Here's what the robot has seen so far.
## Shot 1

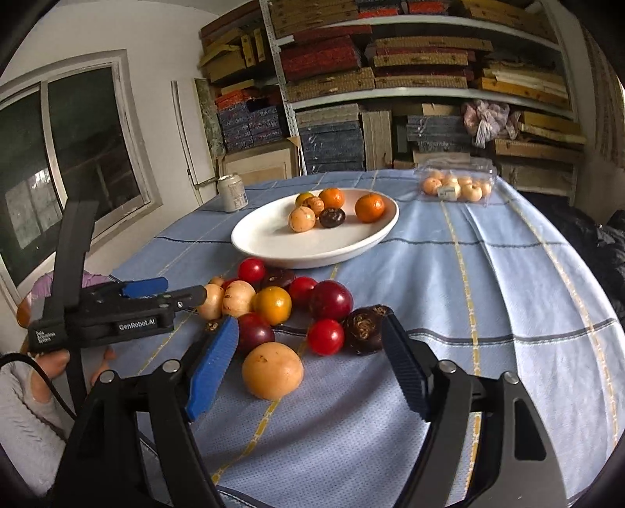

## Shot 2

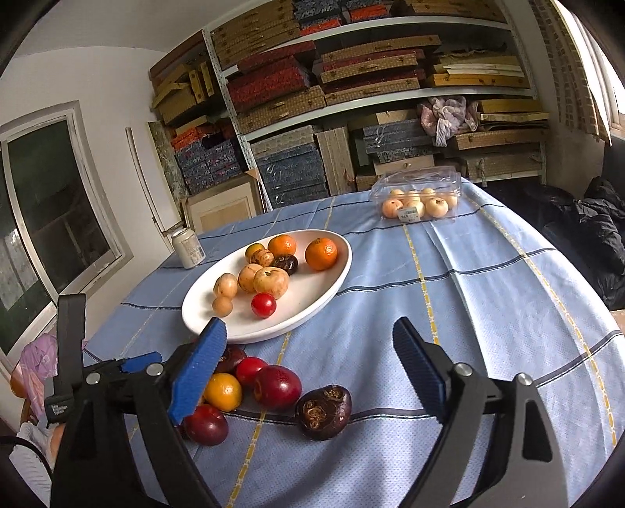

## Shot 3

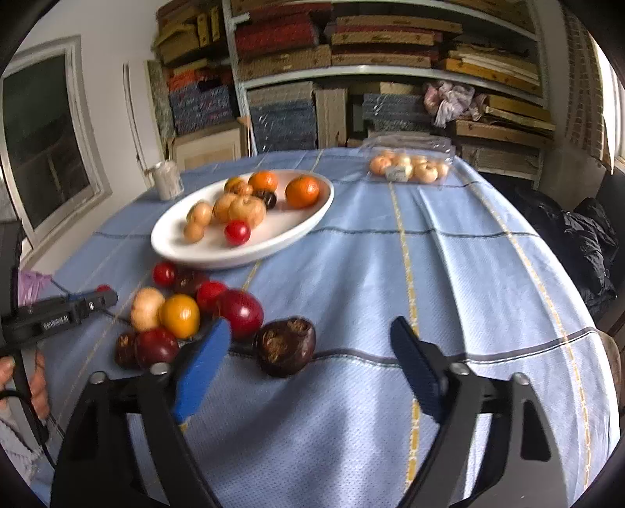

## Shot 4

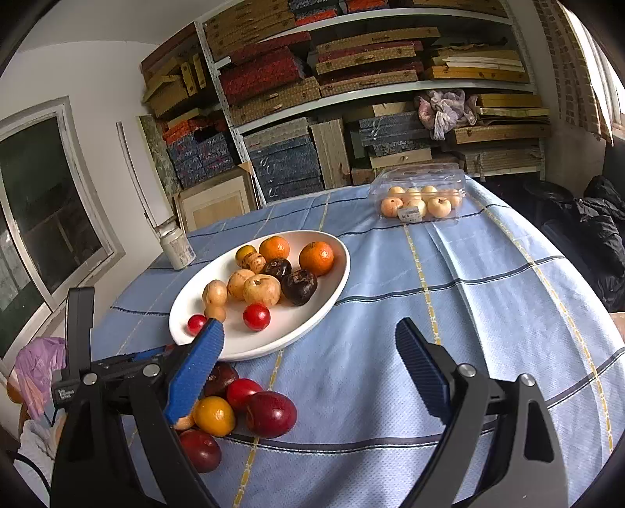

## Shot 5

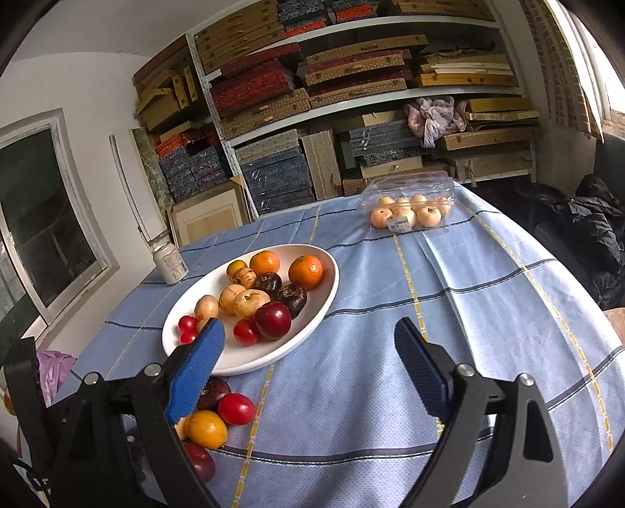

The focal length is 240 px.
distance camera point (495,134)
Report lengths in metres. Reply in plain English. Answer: I'd estimate 0.849 m.
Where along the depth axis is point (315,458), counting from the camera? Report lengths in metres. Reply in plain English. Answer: Roughly 0.135 m from the viewpoint.
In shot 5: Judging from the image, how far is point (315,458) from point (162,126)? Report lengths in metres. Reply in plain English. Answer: About 1.957 m.
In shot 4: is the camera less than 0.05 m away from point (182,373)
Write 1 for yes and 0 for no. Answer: 0
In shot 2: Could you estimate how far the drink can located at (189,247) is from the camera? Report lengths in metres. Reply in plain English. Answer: Roughly 0.514 m from the viewpoint.
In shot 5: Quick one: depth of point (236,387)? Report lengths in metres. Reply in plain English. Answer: Approximately 0.217 m.
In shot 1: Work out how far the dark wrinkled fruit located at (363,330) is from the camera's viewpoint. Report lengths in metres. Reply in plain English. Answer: Around 0.182 m.
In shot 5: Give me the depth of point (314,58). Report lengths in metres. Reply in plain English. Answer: Looks like 0.994 m.
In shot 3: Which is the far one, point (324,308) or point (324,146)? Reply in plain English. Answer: Point (324,146) lies farther out.
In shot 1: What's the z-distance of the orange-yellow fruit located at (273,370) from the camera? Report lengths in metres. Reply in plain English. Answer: Close to 0.151 m.
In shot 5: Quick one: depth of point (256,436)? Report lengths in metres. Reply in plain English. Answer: Around 0.163 m.
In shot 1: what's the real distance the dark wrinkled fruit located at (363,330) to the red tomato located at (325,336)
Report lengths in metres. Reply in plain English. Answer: approx 0.031 m
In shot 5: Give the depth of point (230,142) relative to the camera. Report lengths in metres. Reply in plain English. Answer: That's 1.260 m.
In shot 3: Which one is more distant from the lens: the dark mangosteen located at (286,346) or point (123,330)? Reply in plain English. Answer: It would be point (123,330).
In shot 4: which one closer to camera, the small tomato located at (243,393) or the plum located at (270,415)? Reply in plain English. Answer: It's the plum.
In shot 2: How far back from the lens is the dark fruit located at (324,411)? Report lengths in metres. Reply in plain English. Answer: 0.150 m from the camera.
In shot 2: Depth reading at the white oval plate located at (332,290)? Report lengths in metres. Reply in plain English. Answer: It's 0.248 m away.
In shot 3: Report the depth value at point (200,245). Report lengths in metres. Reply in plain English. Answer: I'd estimate 0.286 m.
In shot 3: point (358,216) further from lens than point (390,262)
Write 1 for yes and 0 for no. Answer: 1
